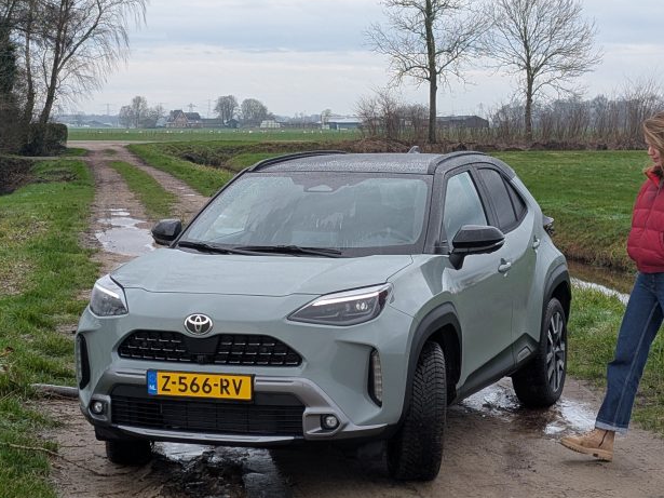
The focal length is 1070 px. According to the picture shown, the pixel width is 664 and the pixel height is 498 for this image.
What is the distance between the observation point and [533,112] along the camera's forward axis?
64.1 meters

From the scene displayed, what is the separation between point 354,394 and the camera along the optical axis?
16.9 feet

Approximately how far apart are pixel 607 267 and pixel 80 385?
15.8 metres

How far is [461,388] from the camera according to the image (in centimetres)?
606

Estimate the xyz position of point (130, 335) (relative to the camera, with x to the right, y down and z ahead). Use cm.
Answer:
(-100, 43, 532)

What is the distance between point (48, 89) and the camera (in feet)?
176

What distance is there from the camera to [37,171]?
41.7 metres

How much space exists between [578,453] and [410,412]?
1.56m

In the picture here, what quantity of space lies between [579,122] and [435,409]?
198 ft

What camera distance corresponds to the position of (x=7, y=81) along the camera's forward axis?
44630mm

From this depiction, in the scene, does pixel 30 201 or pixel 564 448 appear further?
pixel 30 201

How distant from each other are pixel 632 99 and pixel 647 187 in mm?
62144

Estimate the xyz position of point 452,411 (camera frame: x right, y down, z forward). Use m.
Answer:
(0.84, 1.12, 7.50)

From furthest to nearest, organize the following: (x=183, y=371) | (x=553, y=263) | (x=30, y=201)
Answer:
1. (x=30, y=201)
2. (x=553, y=263)
3. (x=183, y=371)

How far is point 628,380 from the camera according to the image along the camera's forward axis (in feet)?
20.8

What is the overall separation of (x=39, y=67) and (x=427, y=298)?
49.9 meters

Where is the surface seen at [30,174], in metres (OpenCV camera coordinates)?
(-11.72, -2.90, 41.41)

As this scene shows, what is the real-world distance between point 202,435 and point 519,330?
260 centimetres

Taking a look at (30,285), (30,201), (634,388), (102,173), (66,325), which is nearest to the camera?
(634,388)

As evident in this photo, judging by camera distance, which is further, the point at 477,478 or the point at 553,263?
the point at 553,263

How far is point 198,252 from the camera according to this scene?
244 inches

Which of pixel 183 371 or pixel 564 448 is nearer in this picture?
pixel 183 371

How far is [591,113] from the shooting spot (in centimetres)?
6435
